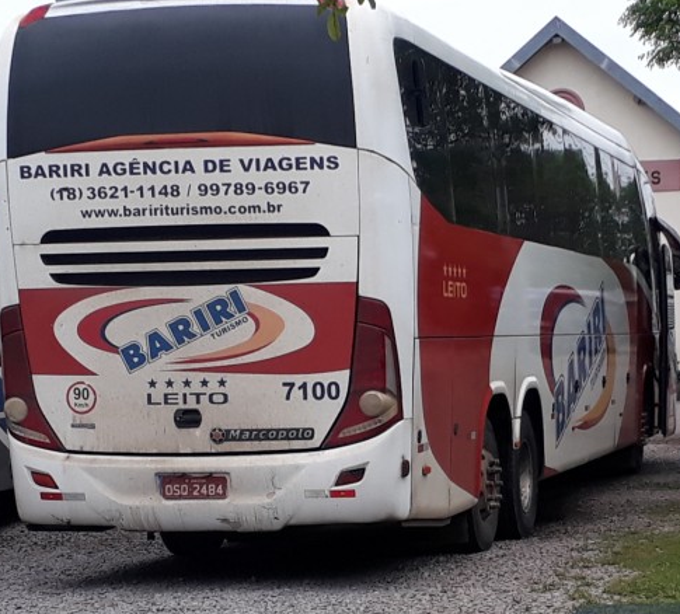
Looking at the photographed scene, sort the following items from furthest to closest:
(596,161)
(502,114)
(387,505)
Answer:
(596,161), (502,114), (387,505)

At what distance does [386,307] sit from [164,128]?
1679 mm

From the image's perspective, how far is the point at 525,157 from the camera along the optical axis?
45.5 ft

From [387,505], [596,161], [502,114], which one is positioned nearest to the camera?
[387,505]

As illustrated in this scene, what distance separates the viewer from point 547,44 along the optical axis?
1515 inches

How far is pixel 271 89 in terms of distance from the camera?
10.7 m

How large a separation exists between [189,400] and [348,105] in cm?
195

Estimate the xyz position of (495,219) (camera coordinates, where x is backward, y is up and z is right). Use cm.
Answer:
(-1277, 61, 109)

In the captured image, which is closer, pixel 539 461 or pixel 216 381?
pixel 216 381

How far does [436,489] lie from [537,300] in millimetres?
3158

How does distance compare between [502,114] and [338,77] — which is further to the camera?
[502,114]

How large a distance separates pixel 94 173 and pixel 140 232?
45 centimetres

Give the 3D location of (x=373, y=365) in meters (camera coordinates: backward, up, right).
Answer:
(-10.57, -0.34, 0.19)

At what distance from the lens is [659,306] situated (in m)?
19.7

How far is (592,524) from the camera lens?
14103mm

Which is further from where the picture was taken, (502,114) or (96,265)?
(502,114)

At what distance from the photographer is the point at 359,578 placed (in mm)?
11214

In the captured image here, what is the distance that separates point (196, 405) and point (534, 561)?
2.53 m

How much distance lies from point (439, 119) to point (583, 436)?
5004 mm

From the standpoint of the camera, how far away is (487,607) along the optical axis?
9603mm

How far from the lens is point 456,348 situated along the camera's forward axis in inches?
457

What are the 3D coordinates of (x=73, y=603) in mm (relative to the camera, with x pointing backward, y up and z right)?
(-10290, -1671, -1501)

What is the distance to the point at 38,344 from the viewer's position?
11.0 metres
